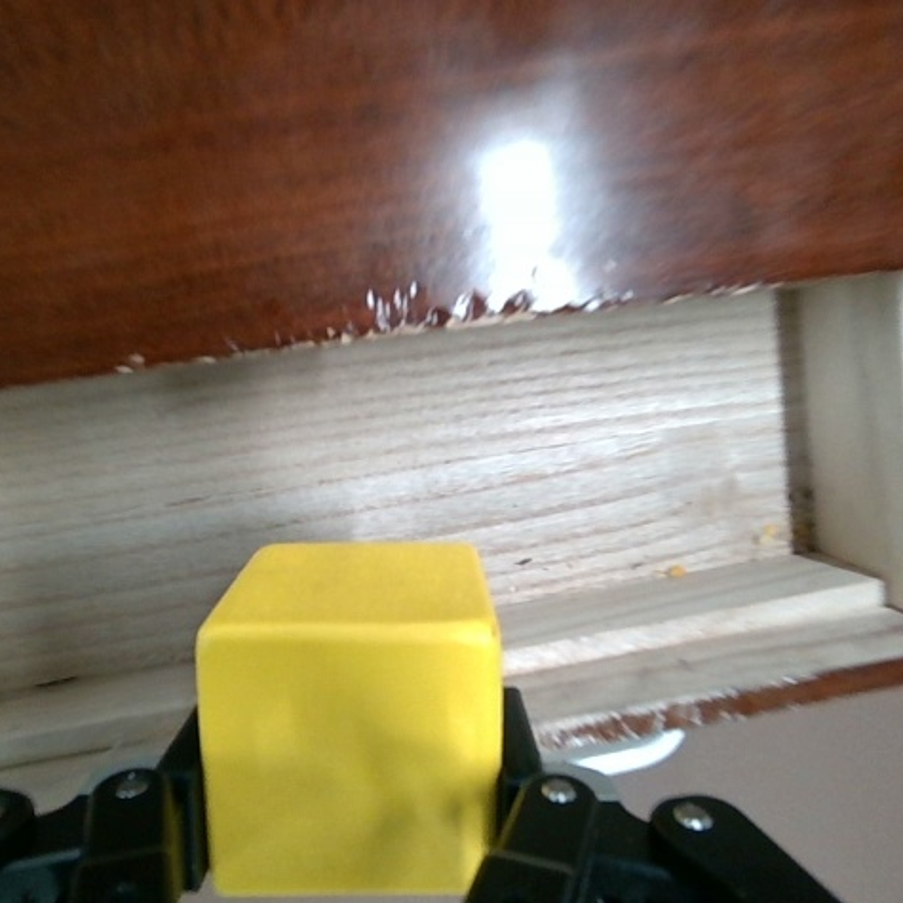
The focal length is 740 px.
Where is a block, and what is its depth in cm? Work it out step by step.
Pixel: (346, 713)
Opposite edges: (198, 719), (502, 719)
Apparent size = 502 - 198 = 304 px
Actual size ~ 5.3 cm
Distance = focal length * actual size / apparent size = 740 * 5.3 / 304 = 12.9 cm
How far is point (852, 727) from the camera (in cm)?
34.5
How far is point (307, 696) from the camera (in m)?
0.126
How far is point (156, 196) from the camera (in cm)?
16.1
